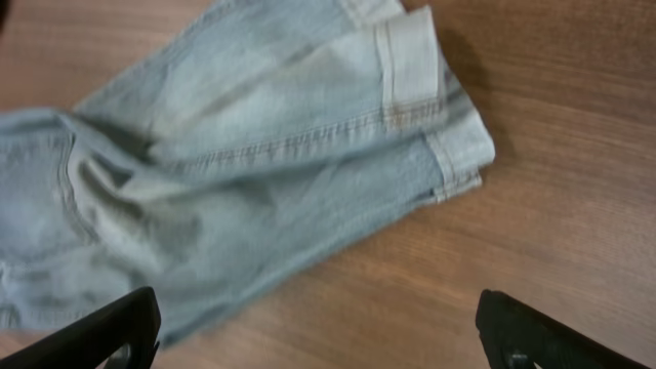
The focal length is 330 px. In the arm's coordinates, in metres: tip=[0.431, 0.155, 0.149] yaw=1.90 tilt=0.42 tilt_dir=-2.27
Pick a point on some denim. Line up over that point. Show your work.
Denim: at (130, 170)
Spot straight below the gripper: (373, 214)
Gap right in the image ≈ -0.212 m
Gap up in the image ≈ 0.030 m
Image right, in the arm's axes = (cos(yaw), sin(yaw)) = (cos(1.90), sin(1.90)) = (-0.323, 0.946)
Image up, in the arm's axes = (-sin(yaw), cos(yaw)) = (-0.946, -0.323)
Move = gap right * image right + gap up * image up = -0.212 * (-0.323, 0.946) + 0.030 * (-0.946, -0.323) = (0.040, -0.210) m
Goal = tip + move = (0.431, 0.155) + (0.040, -0.210) = (0.471, -0.055) m
Length of the move = sqrt(0.040^2 + (-0.210)^2) = 0.214 m
Lined up before the move (within 0.02 m)? 0.214 >= 0.02, so no
